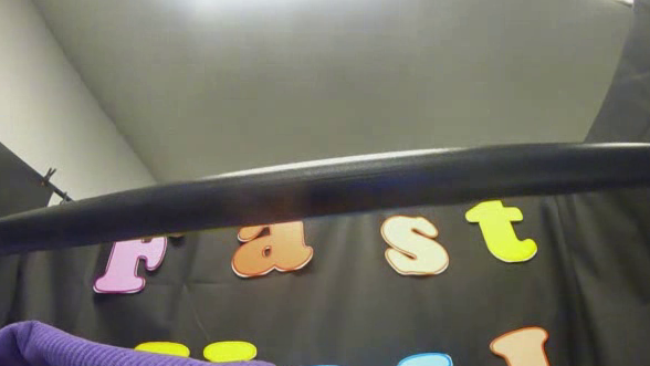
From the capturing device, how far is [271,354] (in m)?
0.660

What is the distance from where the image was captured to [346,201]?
0.308 ft

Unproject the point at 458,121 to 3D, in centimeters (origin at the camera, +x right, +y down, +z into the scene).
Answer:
(96.4, -53.6, 244.4)

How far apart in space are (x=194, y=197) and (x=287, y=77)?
218.7 centimetres

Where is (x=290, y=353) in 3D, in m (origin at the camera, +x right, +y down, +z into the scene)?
(-0.069, 0.400, 0.661)

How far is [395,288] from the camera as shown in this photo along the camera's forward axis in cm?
79.7

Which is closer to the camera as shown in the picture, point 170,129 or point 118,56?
point 118,56

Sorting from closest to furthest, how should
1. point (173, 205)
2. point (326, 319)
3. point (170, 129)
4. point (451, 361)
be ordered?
1. point (173, 205)
2. point (451, 361)
3. point (326, 319)
4. point (170, 129)

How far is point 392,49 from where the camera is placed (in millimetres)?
1984

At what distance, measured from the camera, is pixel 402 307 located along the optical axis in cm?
74.4

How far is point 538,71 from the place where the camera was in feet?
6.591

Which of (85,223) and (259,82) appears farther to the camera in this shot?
(259,82)

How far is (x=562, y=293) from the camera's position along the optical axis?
71.1 cm

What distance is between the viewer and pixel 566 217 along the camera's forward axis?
2.868 ft

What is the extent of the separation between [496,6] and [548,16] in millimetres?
375

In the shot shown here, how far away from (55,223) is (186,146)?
2.635 meters

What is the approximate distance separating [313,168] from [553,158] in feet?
0.228

